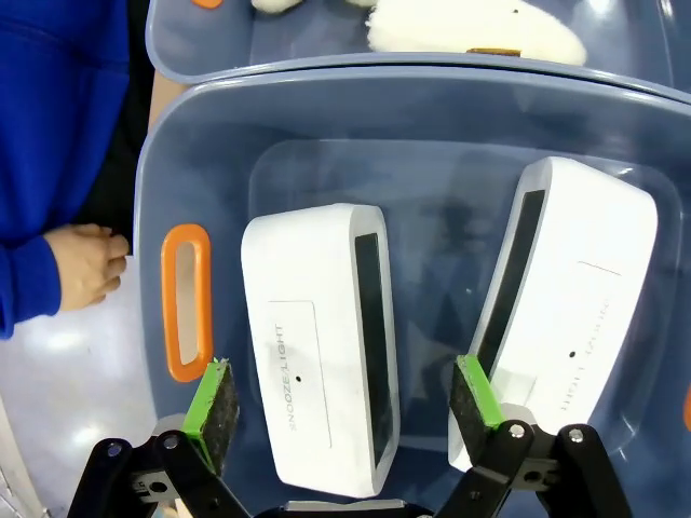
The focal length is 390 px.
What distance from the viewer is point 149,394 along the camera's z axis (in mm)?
170

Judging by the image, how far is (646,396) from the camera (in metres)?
0.180

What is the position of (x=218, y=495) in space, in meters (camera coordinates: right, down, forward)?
(-0.028, 0.052, 0.074)

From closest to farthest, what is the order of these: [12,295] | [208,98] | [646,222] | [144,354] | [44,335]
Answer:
[646,222] → [208,98] → [144,354] → [12,295] → [44,335]

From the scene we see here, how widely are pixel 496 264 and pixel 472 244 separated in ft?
0.064

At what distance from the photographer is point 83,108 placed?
0.289 metres

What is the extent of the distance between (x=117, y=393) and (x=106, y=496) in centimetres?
180.9

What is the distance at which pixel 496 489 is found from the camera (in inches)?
2.85

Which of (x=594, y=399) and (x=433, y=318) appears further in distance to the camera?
(x=433, y=318)

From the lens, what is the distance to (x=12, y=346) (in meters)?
1.731

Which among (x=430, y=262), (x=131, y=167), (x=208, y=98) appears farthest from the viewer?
(x=131, y=167)

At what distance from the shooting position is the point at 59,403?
1665 mm

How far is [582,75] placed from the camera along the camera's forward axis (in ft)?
0.328

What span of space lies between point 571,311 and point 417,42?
0.118m

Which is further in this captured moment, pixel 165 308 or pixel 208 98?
pixel 165 308

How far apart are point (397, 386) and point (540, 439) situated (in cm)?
12.9

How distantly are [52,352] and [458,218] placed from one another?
2171 mm

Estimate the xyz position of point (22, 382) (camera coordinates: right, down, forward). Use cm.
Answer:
(-201.9, 73.6, 176.4)

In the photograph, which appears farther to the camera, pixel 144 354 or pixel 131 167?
pixel 131 167

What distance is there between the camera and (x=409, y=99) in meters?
0.140

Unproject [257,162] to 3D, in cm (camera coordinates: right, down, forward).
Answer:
(-5.2, -6.1, 22.5)

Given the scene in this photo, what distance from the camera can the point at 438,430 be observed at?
0.725 feet

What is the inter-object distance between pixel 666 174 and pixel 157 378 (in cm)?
29.3
